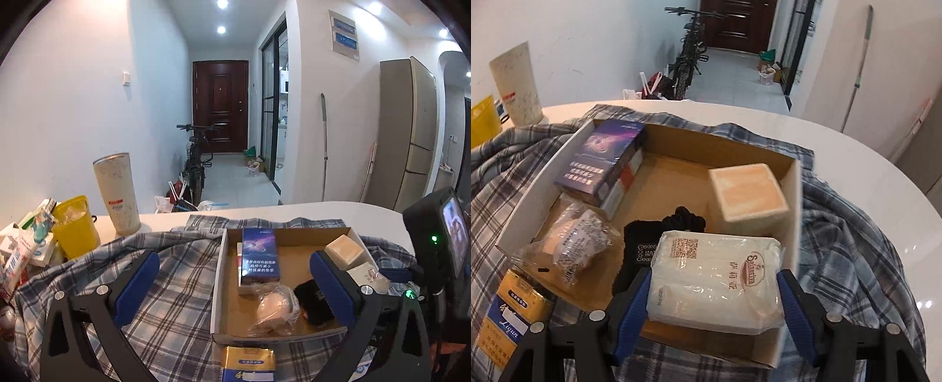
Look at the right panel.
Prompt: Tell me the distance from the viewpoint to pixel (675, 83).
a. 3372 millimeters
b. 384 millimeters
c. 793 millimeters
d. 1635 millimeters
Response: d

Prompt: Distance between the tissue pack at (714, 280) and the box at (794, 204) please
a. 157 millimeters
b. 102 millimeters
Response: b

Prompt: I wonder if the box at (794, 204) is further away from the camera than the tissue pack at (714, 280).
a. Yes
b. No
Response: a

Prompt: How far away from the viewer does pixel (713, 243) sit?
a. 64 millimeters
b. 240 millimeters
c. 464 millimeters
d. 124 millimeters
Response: d

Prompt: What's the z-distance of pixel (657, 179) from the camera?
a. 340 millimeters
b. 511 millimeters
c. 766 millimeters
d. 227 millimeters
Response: d

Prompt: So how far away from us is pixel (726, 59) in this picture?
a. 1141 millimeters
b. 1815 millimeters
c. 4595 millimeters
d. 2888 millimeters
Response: d

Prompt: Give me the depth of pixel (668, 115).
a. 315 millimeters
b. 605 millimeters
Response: a

